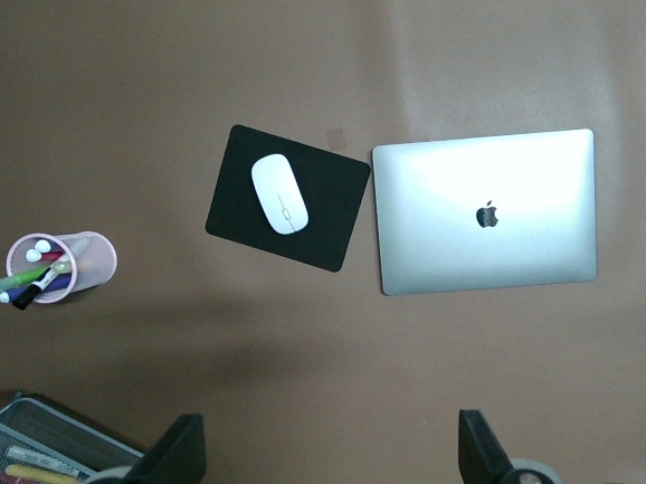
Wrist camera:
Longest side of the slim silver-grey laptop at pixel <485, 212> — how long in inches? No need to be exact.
about 12 in
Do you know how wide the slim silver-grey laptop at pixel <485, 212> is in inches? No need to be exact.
about 8 in
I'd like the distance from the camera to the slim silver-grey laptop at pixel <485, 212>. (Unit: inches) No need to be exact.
about 24 in
